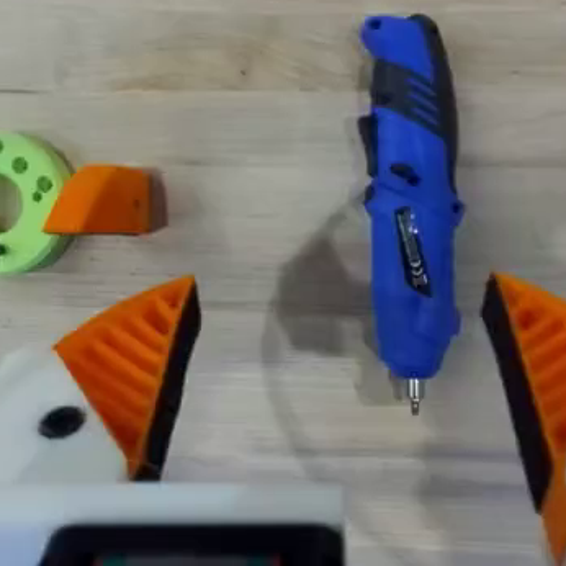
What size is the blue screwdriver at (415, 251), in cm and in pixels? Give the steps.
True span ≈ 20.0 cm
Edge pixels: (401, 16), (424, 380)
Apparent span = √((424 − 401)² + (380 − 16)²) = 365 px
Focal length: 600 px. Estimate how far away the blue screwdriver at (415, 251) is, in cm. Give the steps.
Depth = focal length × true span ÷ apparent span = 600 × 20.0 ÷ 365 = 32.9 cm
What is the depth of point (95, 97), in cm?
37.6
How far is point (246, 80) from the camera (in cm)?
36.8
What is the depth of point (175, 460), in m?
0.38
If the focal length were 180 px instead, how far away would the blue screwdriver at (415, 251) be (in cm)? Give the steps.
Depth = focal length × true span ÷ apparent span = 180 × 20.0 ÷ 365 = 9.9 cm
